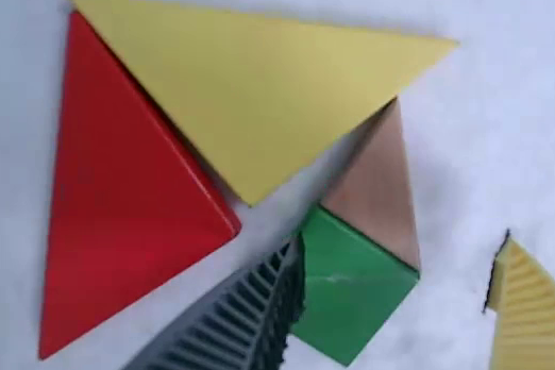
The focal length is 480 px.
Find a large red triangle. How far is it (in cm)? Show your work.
Position in the image: (121, 188)
Edge pixels: (53, 184), (224, 198)
Span in pixels = sqrt((224 - 53)^2 + (198 - 184)^2) = 172 px
Physical span: about 4.3 cm
Depth = focal length * physical span / span in pixels = 480 * 4.3 / 172 = 12.0 cm
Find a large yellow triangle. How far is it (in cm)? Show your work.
Position in the image: (249, 93)
Edge pixels: (240, 198), (263, 14)
Span in pixels = sqrt((263 - 240)^2 + (198 - 14)^2) = 185 px
Physical span: about 4.7 cm
Depth = focal length * physical span / span in pixels = 480 * 4.7 / 185 = 12.2 cm
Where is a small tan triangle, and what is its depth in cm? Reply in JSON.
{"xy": [374, 186], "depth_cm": 12.5}
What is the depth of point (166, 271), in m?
0.130
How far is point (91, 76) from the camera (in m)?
0.119
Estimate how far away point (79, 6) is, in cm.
11.6
